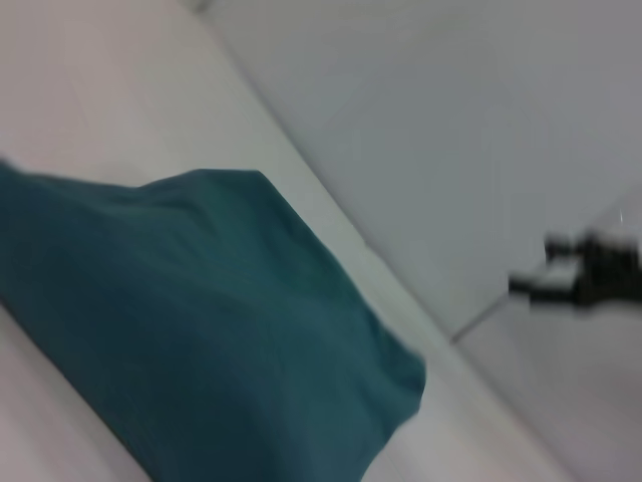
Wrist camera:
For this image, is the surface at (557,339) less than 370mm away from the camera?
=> no
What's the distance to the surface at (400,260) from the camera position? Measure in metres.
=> 0.891m
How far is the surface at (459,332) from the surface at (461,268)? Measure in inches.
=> 3.5in
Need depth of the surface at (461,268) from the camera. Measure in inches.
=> 33.2in
